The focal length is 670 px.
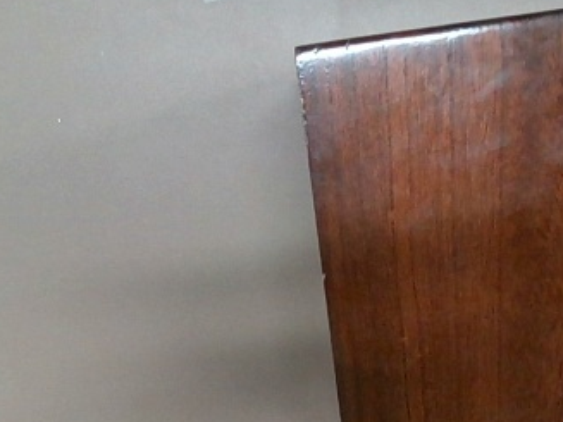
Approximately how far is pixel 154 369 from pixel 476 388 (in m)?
0.319

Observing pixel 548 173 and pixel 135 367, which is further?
pixel 135 367

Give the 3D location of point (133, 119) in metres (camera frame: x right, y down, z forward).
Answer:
(-0.119, -0.073, 0.542)

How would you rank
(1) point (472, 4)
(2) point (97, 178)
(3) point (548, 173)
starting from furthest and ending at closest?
1. (2) point (97, 178)
2. (1) point (472, 4)
3. (3) point (548, 173)

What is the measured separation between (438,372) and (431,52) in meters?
0.159

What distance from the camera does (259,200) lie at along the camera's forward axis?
21.53 inches

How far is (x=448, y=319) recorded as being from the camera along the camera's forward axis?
0.335 m

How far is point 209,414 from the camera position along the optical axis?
0.577 metres

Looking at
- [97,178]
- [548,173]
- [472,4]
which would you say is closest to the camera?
[548,173]

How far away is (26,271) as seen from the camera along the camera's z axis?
1.856ft

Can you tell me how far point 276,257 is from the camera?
0.553 meters

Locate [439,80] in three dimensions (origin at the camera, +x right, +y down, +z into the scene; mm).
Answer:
(74, -61, 319)

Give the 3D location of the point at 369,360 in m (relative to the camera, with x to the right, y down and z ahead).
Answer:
(0.045, 0.077, 0.340)

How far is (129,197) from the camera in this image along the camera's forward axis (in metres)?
0.552

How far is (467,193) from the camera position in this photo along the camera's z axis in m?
0.326

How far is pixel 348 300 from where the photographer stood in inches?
13.23

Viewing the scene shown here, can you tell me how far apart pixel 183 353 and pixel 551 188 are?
13.91 inches

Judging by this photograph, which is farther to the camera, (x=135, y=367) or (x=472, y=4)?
(x=135, y=367)

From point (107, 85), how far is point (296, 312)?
241 mm

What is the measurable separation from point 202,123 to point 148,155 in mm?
51

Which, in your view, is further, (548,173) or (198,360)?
(198,360)

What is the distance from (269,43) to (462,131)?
0.244m

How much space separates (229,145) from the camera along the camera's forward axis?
1.775 feet
